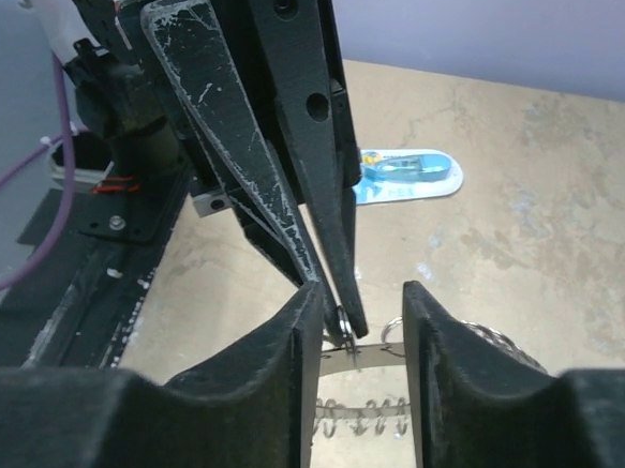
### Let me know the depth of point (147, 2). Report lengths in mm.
Approximately 149 millimeters.

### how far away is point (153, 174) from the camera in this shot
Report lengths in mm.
Approximately 486 millimeters.

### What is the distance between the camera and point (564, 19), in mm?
Approximately 577 millimeters.

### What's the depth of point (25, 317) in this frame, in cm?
Approximately 40.9 centimeters.

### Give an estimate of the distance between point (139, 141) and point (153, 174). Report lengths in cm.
Approximately 4.3 centimeters.

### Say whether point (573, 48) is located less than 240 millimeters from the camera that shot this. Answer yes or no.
No.

